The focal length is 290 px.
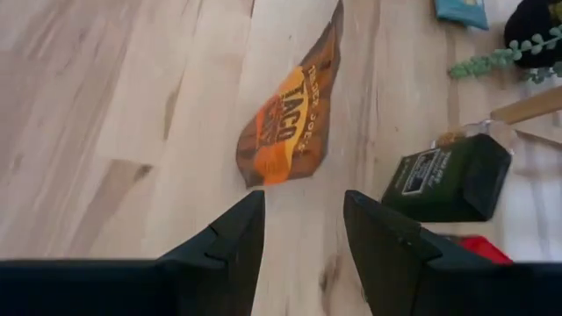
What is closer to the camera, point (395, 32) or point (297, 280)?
point (297, 280)

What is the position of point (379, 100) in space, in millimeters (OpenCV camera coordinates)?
(98, -55, 278)

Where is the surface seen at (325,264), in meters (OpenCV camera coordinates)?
(0.036, 0.086, 0.226)

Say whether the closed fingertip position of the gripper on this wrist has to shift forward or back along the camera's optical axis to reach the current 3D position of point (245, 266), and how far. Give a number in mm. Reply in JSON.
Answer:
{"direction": "back", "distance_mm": 37}

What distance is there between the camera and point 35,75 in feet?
0.64

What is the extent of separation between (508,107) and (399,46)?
13.4 centimetres

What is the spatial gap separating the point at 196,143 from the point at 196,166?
0.02 metres

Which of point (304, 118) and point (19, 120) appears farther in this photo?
point (19, 120)

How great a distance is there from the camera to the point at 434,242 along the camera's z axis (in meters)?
0.07

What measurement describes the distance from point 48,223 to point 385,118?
0.915 feet

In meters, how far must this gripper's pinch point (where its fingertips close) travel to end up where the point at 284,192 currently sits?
0.12

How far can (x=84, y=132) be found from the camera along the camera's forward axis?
19.5 centimetres

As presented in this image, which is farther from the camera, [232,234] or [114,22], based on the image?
[114,22]

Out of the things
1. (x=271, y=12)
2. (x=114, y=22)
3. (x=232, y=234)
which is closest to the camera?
(x=232, y=234)

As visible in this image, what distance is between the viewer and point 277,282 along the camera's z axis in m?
0.21

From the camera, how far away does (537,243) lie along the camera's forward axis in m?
0.30

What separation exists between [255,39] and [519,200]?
324 mm

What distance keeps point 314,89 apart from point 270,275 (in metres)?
0.14

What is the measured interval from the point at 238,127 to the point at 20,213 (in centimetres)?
15.1

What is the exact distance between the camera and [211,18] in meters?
0.24

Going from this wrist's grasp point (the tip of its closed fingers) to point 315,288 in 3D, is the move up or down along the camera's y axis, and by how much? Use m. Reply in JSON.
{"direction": "down", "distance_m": 0.084}

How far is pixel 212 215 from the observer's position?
8.21 inches

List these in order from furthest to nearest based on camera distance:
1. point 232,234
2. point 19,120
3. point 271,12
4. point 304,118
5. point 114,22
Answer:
1. point 271,12
2. point 114,22
3. point 19,120
4. point 304,118
5. point 232,234

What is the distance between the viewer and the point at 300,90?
0.15 metres

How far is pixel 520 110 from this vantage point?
11.30 inches

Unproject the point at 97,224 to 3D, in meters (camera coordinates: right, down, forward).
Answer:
(-0.120, 0.045, 0.186)

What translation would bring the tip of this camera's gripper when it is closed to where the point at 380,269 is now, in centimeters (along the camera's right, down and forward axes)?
(1.7, 1.3, -3.1)
